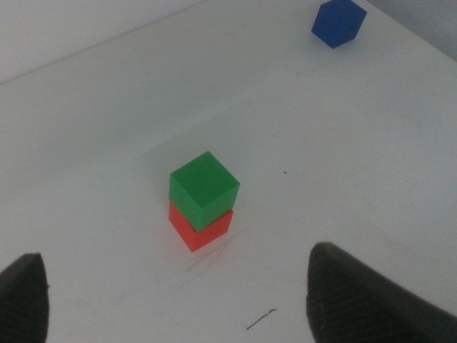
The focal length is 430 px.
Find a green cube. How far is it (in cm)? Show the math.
Pixel: (204, 186)
Edge pixels: (179, 209), (227, 170)
Size in pixels = sqrt((227 - 179)^2 + (209 - 170)^2) = 62 px
Actual size: about 6.5 cm
Depth = focal length * actual size / size in pixels = 430 * 6.5 / 62 = 45.1 cm
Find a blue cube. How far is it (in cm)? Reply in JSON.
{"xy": [340, 18], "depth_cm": 64.9}
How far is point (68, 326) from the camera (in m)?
0.450
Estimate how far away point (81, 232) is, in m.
0.510
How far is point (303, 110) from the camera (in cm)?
61.2
